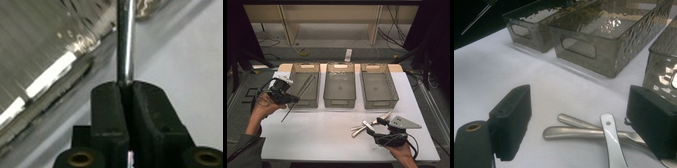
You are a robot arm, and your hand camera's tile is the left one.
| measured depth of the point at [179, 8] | 0.276 m. |
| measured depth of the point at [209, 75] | 0.261 m. |
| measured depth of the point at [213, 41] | 0.271 m. |
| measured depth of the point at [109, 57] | 0.248 m. |
